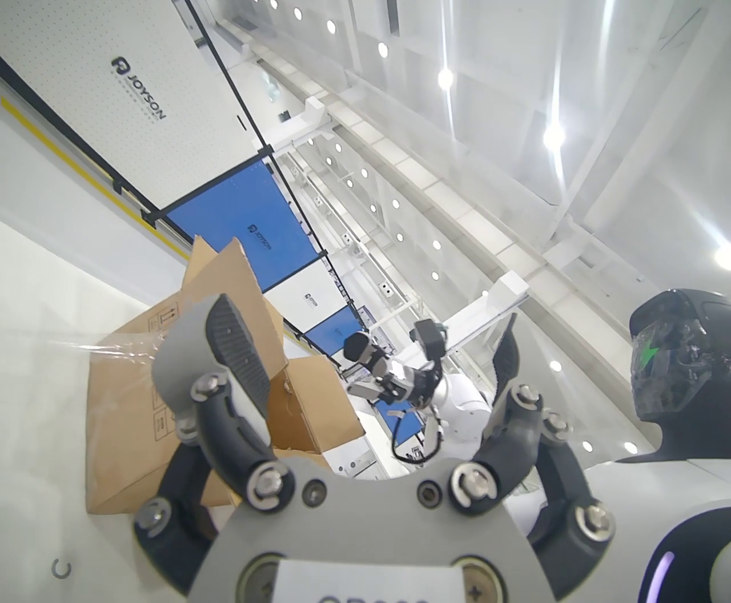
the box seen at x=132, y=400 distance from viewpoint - 0.300 m
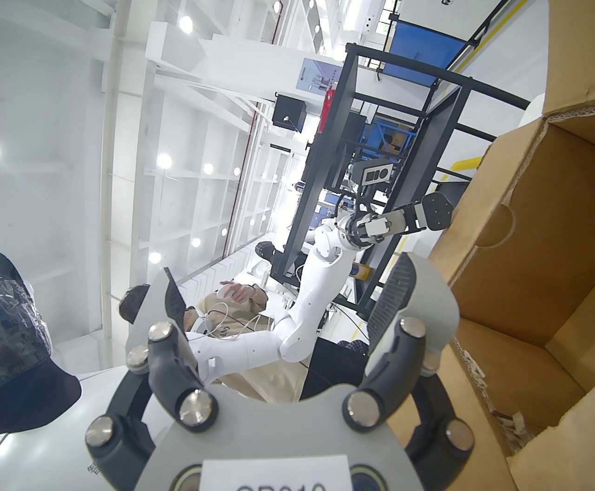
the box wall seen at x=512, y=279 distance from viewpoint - 0.254 m
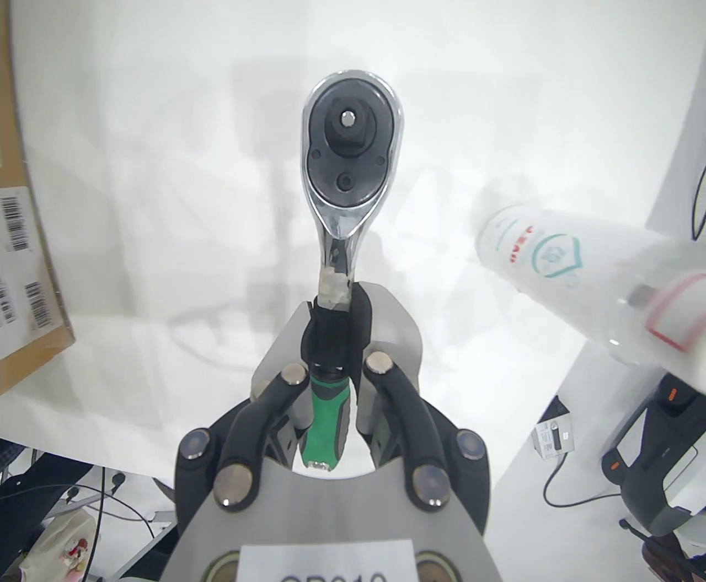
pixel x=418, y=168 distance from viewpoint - 0.144 m
